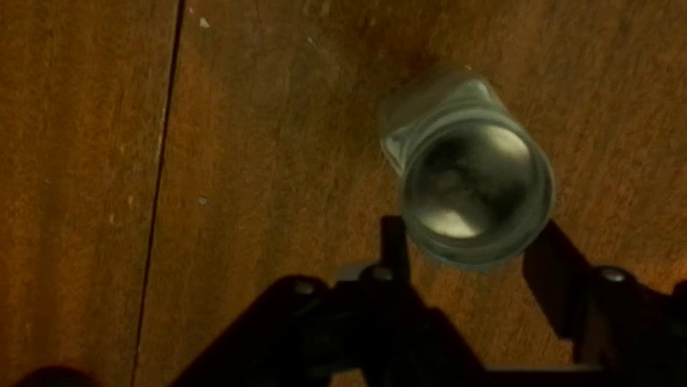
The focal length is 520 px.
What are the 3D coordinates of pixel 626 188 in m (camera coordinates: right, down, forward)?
(0.146, -0.002, 0.261)

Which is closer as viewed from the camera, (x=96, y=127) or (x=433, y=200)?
(x=433, y=200)

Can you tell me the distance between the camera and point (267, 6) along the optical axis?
0.24 m

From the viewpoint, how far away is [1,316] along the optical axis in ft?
0.99

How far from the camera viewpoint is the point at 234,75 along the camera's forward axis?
0.831 ft

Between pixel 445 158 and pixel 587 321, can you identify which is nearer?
pixel 587 321

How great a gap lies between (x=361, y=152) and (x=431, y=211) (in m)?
0.11

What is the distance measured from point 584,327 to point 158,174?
0.712 feet

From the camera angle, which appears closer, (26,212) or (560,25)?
(560,25)

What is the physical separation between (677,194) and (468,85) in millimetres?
165

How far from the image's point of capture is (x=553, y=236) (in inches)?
5.76

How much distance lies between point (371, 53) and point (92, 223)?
0.557 feet

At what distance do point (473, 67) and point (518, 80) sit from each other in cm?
2.3

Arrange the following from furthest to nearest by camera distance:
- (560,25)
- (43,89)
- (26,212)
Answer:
1. (26,212)
2. (43,89)
3. (560,25)

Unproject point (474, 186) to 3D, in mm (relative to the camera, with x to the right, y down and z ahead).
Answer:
(40, -2, 156)

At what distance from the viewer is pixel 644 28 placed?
0.24 metres

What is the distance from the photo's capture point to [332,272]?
0.929 ft

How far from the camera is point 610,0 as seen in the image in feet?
0.77

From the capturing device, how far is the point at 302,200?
271mm

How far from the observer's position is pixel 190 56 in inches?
9.90

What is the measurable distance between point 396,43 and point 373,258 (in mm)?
112

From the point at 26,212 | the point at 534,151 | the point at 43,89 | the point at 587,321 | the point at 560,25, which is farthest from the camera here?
the point at 26,212

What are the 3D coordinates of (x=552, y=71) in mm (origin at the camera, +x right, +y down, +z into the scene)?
(100, -58, 245)
